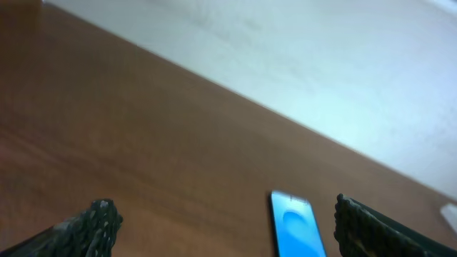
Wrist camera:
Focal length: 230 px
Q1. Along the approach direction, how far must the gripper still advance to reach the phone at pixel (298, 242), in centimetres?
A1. Around 14.0 cm.

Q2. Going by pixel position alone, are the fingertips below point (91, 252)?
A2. No.

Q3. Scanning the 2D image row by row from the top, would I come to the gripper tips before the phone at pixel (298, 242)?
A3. Yes.

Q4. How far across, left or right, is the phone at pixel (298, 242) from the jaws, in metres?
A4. Right 0.094 m.

